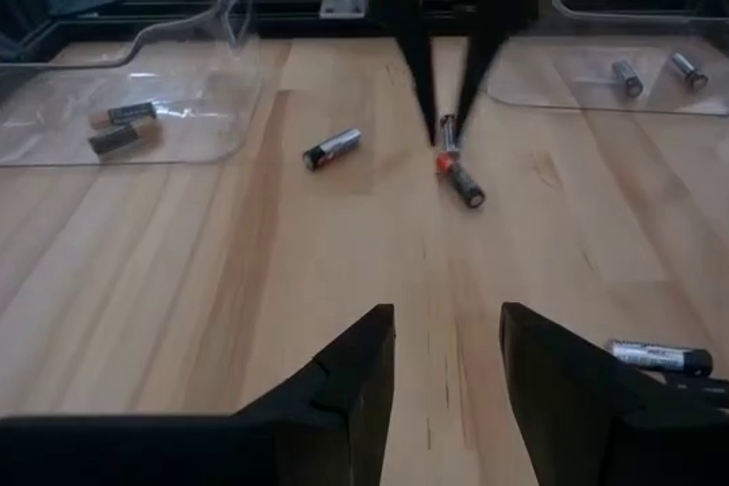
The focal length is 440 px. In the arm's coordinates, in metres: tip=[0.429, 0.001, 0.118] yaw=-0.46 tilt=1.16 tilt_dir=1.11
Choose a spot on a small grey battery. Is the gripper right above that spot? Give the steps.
Small grey battery: at (330, 149)
Where the gripper would land: (424, 481)
Offset right in the image ≈ -0.066 m
Offset up in the image ≈ 0.224 m
Image right, in the arm's axes = (cos(yaw), sin(yaw)) = (cos(-0.46), sin(-0.46)) = (0.896, -0.444)
Image up, in the arm's axes = (-sin(yaw), cos(yaw)) = (0.444, 0.896)
Move = offset right * image right + offset up * image up = -0.066 * (0.896, -0.444) + 0.224 * (0.444, 0.896) = (0.040, 0.230) m
New position = tip + move = (0.429, 0.001) + (0.040, 0.230) = (0.469, 0.231) m
Distance to move = sqrt(0.040^2 + 0.230^2) = 0.233 m
Lined up (within 0.02 m)? 0.233 >= 0.02, so no
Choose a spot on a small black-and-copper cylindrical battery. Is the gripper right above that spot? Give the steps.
Small black-and-copper cylindrical battery: at (120, 115)
Where the gripper would land: (424, 481)
Offset right in the image ≈ -0.239 m
Offset up in the image ≈ 0.257 m
Image right, in the arm's axes = (cos(yaw), sin(yaw)) = (cos(-0.46), sin(-0.46)) = (0.896, -0.444)
Image up, in the arm's axes = (-sin(yaw), cos(yaw)) = (0.444, 0.896)
Move = offset right * image right + offset up * image up = -0.239 * (0.896, -0.444) + 0.257 * (0.444, 0.896) = (-0.100, 0.336) m
New position = tip + move = (0.429, 0.001) + (-0.100, 0.336) = (0.329, 0.337) m
Distance to move = sqrt((-0.100)^2 + 0.336^2) = 0.351 m
Lined up (within 0.02 m)? 0.351 >= 0.02, so no
